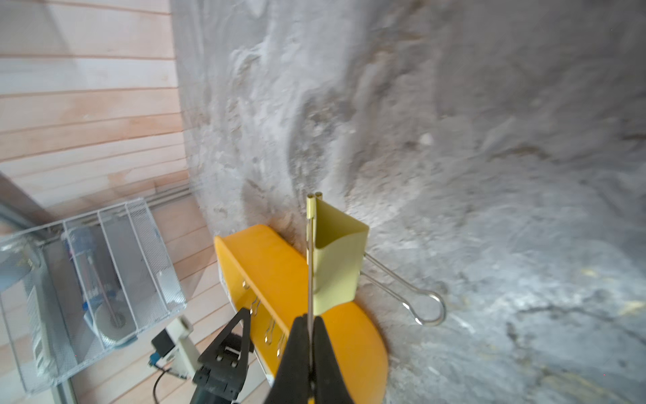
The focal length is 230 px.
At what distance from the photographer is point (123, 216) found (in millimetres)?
671

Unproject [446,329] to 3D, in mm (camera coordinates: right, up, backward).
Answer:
(85, -75, -139)

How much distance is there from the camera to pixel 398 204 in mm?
137

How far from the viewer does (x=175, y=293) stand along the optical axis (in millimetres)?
639

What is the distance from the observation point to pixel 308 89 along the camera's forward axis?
16.5 cm

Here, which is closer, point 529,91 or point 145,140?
point 529,91

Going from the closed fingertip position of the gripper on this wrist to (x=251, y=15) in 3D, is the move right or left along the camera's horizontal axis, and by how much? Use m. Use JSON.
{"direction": "left", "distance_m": 0.049}

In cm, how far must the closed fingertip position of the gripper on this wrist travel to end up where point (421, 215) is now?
8.2

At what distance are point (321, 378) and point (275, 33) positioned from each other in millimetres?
200

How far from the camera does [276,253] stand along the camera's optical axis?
0.253 metres

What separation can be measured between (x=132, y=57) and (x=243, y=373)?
1.692 feet

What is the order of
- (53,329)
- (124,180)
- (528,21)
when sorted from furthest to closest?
(124,180)
(53,329)
(528,21)

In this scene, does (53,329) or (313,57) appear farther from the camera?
(53,329)

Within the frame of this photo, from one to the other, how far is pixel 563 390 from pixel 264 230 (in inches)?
10.21

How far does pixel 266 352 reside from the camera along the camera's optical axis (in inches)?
12.27

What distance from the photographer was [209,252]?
2.639 ft

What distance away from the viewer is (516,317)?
0.106 metres

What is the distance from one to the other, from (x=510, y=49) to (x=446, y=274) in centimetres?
10.1

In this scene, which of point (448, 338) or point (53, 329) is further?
point (53, 329)

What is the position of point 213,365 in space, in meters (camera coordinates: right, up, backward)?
(-0.128, -0.205, -0.299)

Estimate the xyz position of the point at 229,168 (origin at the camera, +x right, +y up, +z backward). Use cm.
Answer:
(-13.0, 4.6, -36.4)

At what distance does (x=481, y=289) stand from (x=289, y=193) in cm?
17.1

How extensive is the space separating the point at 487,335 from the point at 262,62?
238 mm

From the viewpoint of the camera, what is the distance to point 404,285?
15.5 centimetres

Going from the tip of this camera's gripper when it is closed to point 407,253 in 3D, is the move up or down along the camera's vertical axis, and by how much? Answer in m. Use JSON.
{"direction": "up", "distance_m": 0.019}

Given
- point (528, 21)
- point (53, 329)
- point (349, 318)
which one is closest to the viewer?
point (528, 21)

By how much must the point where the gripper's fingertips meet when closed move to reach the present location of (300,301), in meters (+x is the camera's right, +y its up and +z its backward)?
(-0.009, -0.032, -0.102)
